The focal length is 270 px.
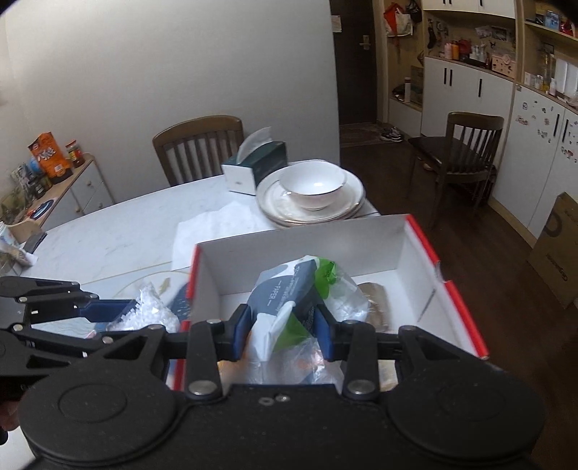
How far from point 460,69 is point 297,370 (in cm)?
231.6

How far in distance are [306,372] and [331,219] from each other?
335mm

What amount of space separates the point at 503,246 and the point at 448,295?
1635 mm

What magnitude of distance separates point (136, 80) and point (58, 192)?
601 millimetres

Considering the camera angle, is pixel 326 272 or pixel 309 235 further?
pixel 309 235

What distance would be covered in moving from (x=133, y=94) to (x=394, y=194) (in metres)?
1.746

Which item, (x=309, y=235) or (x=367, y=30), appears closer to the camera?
(x=309, y=235)

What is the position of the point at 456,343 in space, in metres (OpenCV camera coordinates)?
(0.173, 0.096, 0.217)

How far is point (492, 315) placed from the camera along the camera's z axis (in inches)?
39.73

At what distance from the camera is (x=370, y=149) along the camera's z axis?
2.363 metres

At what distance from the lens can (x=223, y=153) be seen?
122.8 cm

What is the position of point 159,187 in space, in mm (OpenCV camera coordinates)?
(-654, -314, 1301)

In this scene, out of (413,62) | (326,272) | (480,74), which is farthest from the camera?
(413,62)

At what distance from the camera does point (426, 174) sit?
195.9 centimetres

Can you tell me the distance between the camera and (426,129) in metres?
2.071

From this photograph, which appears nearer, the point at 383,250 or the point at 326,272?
the point at 326,272

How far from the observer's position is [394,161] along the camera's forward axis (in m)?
2.163

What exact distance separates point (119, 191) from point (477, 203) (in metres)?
2.168

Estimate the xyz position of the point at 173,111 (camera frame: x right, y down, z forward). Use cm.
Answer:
(-50.7, -63.1, 106.3)

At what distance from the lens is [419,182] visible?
1.884 metres

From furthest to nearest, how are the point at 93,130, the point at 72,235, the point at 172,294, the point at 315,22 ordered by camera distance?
the point at 93,130 > the point at 315,22 > the point at 72,235 > the point at 172,294

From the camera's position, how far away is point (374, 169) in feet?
6.845

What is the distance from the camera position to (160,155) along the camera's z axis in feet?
3.783
